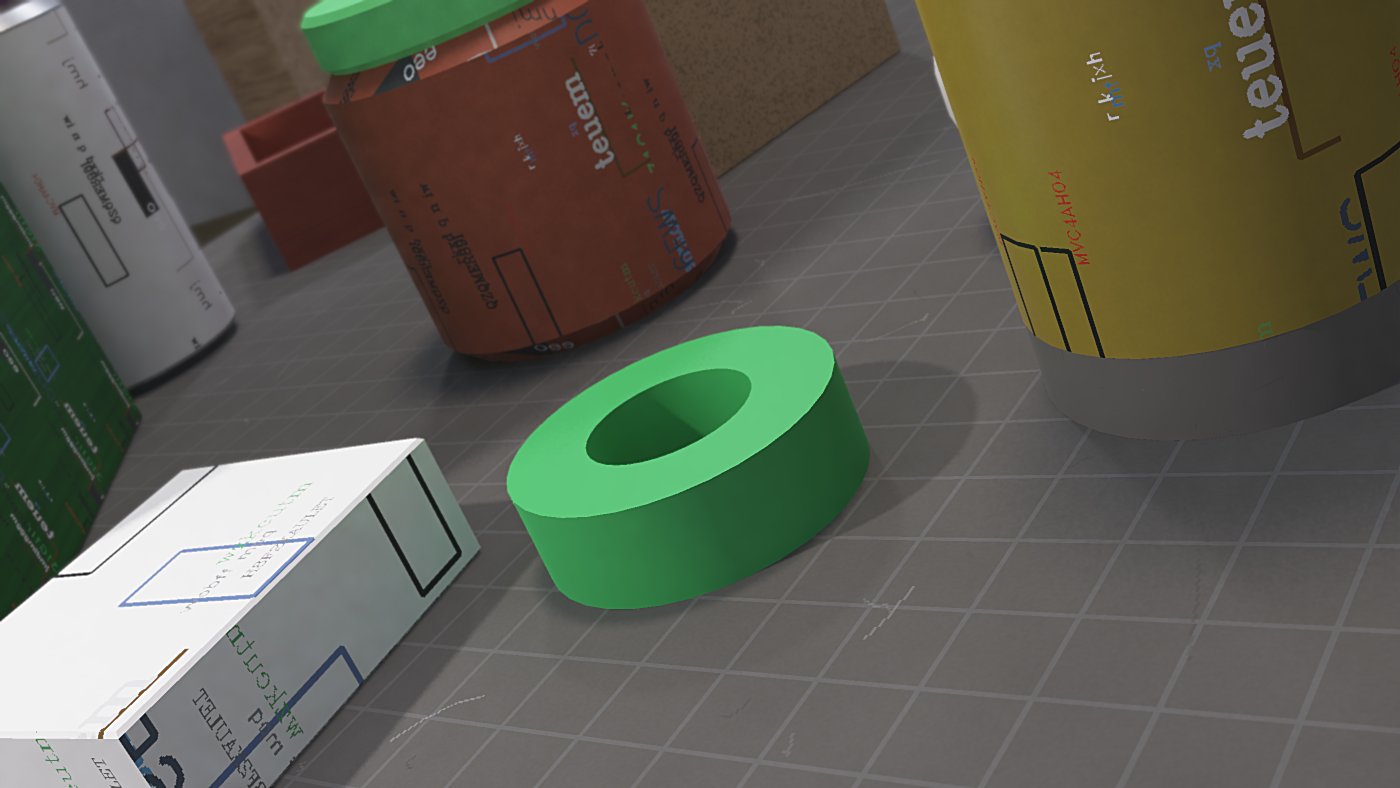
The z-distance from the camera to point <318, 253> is 58.0 centimetres.
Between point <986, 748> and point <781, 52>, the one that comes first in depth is point <986, 748>.
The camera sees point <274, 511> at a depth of 28.8 centimetres.
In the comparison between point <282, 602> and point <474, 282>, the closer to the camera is point <282, 602>.
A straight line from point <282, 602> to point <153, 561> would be 4.3 centimetres long.
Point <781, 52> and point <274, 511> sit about 25.4 centimetres from each other.
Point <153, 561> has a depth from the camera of 28.9 centimetres.
